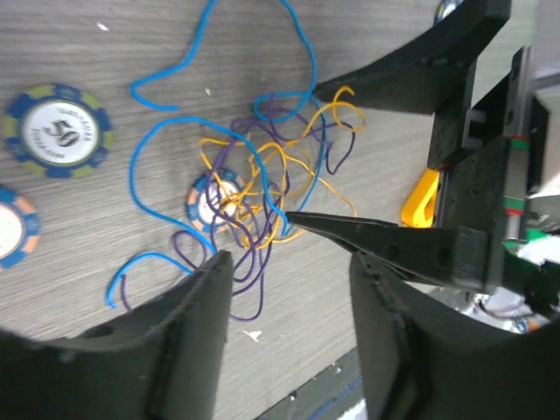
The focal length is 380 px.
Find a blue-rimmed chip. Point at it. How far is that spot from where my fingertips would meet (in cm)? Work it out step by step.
Where the fingertips would meet: at (295, 257), depth ~ 14.9 cm
Blue-rimmed chip: at (57, 129), depth ~ 15.8 cm
Ahead = object depth - fingertip depth = 15.8 - 14.9 = 0.9 cm
Right of the fingertips ~ -10.1 cm
Down from the fingertips ~ -5.3 cm
Distance = sqrt(ahead**2 + right**2 + down**2) = sqrt(0.9**2 + (-10.1)**2 + (-5.3)**2) = 11.4 cm
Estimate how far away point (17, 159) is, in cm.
15.5
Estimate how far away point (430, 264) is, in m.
0.153
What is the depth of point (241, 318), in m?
0.281
